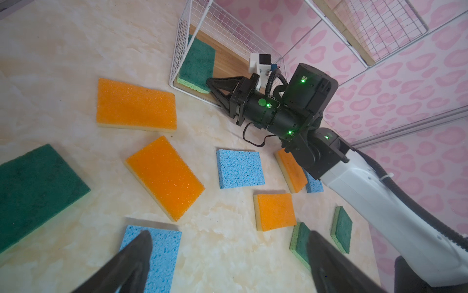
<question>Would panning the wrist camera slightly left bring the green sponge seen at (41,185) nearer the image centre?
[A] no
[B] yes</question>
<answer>[B] yes</answer>
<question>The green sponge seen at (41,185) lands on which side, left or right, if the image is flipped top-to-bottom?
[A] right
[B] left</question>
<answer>[B] left</answer>
